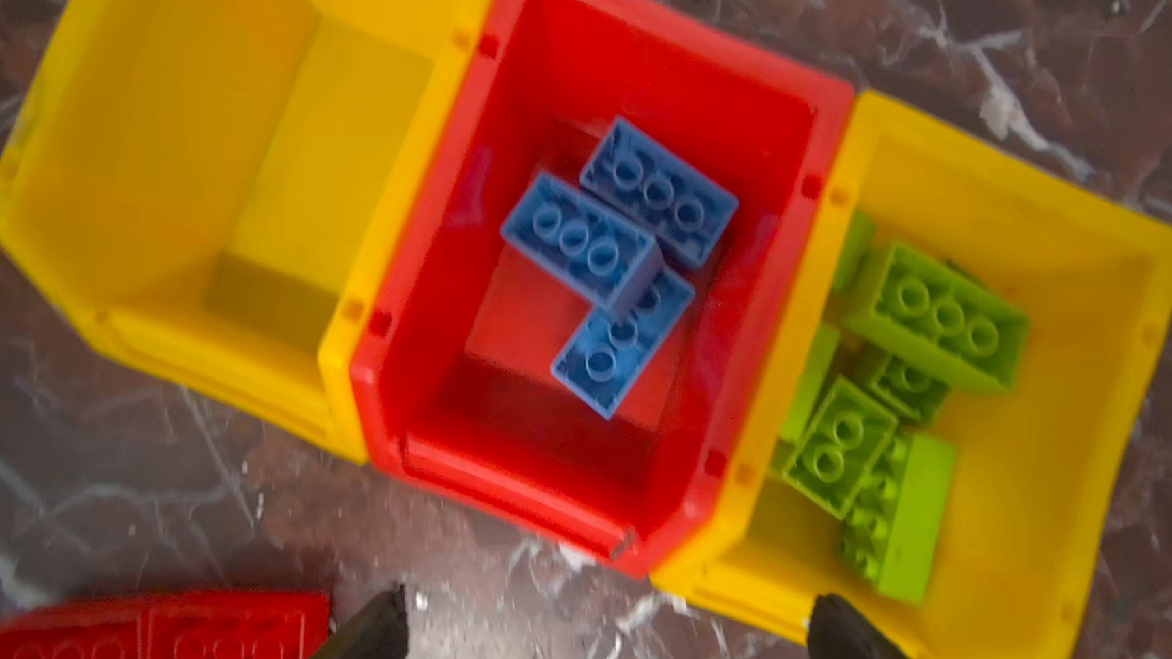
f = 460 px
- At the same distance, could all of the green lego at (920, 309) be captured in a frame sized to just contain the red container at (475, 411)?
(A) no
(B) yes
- B
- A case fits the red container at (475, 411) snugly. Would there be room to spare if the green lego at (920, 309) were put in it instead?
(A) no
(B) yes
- B
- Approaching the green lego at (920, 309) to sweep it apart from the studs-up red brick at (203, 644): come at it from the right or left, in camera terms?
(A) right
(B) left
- B
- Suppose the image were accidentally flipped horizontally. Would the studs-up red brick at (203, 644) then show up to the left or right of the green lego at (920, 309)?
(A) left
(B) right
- B
